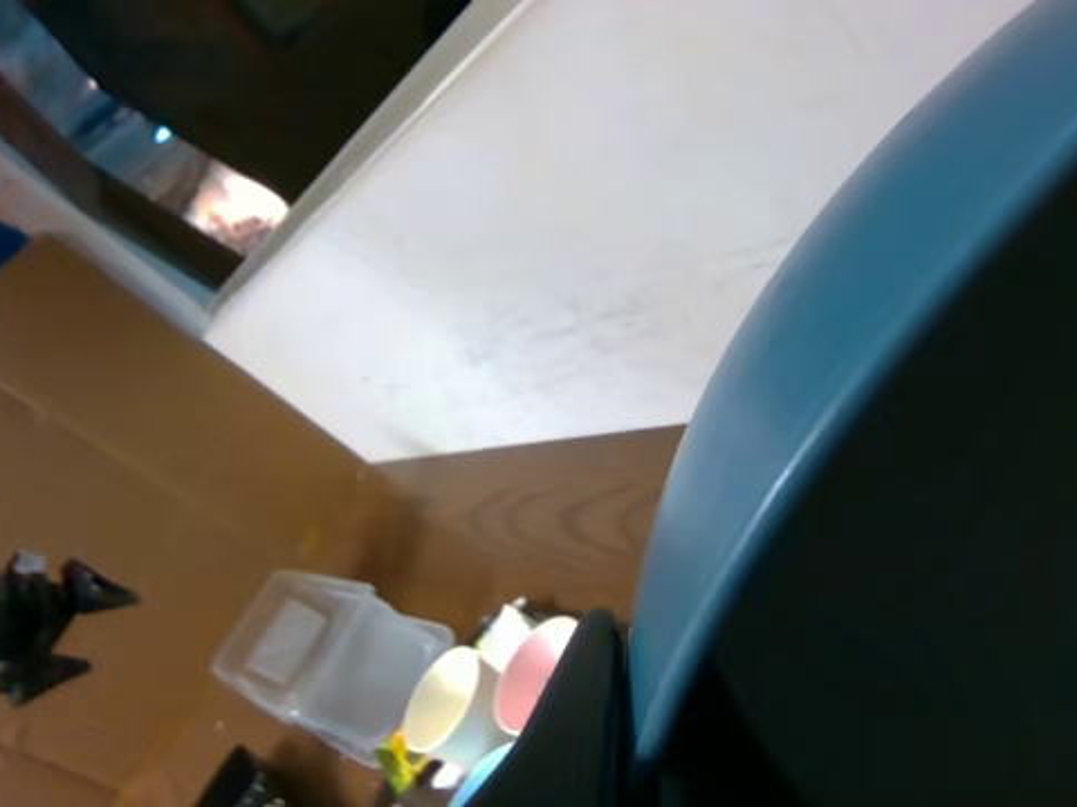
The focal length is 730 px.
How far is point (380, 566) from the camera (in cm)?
98.6
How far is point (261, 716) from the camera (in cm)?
91.8
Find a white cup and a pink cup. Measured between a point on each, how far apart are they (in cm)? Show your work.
White cup: pixel (454, 731), depth ≈ 48.3 cm
Pink cup: pixel (528, 653), depth ≈ 48.6 cm
Gap across the image ≈ 7.1 cm
Depth gap = 48.6 - 48.3 = 0.3 cm
Total distance = sqrt(gap across the image^2 + depth gap^2) = sqrt(7.1^2 + 0.3^2) = 7.1 cm
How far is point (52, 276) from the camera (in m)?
1.102
